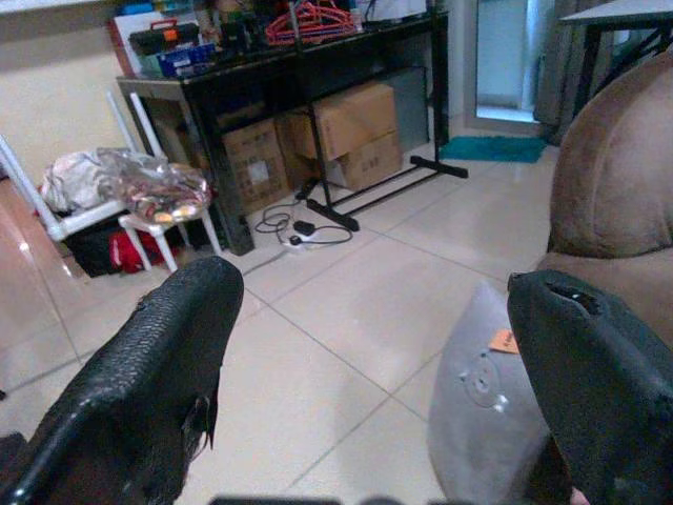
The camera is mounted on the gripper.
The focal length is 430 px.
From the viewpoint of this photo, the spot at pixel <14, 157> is 1.450 metres away.
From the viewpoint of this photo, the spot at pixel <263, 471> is 0.940 metres away.
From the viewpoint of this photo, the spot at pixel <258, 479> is 0.929 metres away.
